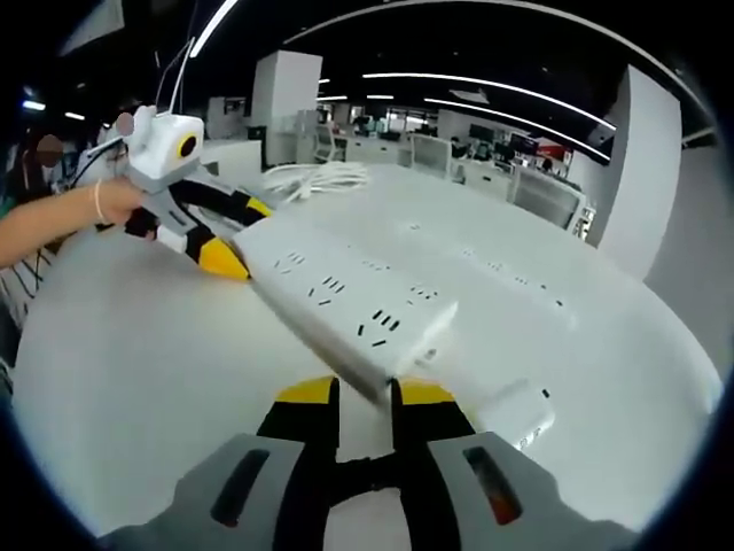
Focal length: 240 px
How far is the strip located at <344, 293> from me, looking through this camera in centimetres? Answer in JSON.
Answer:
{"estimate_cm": 17.0}
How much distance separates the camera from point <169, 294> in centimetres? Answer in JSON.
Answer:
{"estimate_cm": 17.2}
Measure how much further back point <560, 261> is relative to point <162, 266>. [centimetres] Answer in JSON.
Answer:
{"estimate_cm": 15.4}
